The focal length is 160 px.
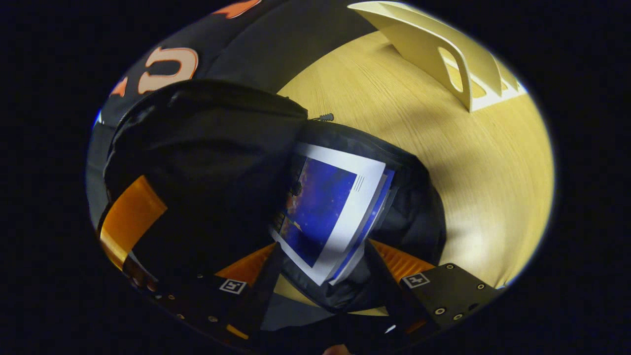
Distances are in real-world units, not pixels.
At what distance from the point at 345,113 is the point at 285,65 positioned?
0.36 m

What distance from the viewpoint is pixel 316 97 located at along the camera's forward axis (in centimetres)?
32.9

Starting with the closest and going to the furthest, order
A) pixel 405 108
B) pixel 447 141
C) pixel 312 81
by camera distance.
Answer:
pixel 447 141 → pixel 405 108 → pixel 312 81

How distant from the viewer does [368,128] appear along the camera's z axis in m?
0.22

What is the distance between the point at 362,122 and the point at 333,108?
8.7 cm

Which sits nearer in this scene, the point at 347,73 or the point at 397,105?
the point at 397,105

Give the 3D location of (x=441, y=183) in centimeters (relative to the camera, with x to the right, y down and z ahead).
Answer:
(14.6, 0.2, 14.2)

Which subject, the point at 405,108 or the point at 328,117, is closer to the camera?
the point at 405,108

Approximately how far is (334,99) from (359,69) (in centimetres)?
10.6

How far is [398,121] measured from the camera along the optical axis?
0.623 ft

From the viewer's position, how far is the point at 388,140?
0.20 m

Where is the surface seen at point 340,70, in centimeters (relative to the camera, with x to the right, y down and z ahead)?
(6.1, -31.1, 29.3)

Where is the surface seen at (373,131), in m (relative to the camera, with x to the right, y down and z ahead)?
(0.086, -0.086, 0.217)

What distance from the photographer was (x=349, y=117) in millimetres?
253

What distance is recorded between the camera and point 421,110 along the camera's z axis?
0.539 ft

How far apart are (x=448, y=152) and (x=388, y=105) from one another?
0.12 m

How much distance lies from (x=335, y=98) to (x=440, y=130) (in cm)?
21.9

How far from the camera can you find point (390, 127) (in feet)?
0.65

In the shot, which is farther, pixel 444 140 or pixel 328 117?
pixel 328 117

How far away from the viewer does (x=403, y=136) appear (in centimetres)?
18.4

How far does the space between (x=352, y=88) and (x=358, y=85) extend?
0.051 feet

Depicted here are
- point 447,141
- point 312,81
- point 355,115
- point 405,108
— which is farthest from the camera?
point 312,81

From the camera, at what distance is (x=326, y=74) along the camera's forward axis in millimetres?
325
